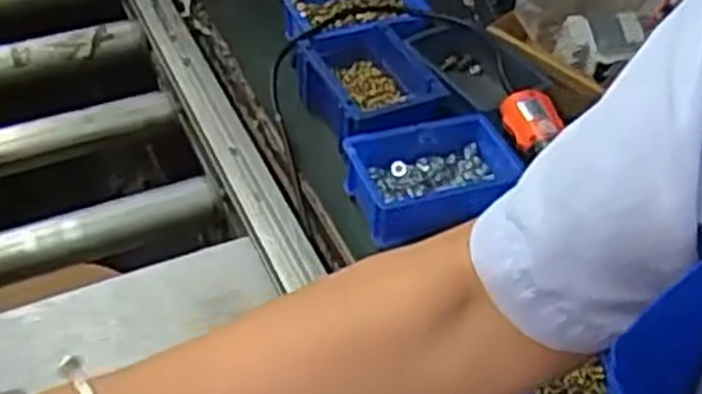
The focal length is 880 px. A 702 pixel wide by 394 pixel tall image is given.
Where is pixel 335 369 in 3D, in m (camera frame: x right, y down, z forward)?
(-0.005, 0.063, 0.326)

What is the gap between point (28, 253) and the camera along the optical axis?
833mm

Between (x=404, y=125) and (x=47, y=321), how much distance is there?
34.6 cm

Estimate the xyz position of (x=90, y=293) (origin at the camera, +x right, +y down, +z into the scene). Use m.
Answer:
(-0.218, 0.081, 0.764)

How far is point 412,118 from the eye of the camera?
0.812 meters

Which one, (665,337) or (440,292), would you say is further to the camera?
(440,292)

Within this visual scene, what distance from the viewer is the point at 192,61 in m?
1.001

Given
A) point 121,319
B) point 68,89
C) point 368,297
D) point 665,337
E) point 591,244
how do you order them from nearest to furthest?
point 665,337 → point 591,244 → point 368,297 → point 121,319 → point 68,89

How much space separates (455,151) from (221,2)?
1.247ft

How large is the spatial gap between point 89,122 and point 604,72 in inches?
21.28

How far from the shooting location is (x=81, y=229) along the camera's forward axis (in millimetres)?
847

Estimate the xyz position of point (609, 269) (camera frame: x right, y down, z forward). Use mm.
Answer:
(94, 27, 314)

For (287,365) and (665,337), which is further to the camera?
(287,365)

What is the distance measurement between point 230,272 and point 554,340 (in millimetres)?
475

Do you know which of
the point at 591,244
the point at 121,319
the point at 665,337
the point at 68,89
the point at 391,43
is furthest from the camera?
the point at 68,89

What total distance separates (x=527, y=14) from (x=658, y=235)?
2.276 ft

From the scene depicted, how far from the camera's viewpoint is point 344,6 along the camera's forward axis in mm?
988

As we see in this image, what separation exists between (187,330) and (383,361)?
1.450ft

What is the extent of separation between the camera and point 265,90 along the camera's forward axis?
0.916 meters

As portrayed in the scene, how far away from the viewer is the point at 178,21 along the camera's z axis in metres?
1.050

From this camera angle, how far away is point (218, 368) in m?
0.320

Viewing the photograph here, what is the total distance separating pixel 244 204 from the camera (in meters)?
0.858

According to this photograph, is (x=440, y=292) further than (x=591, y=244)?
Yes
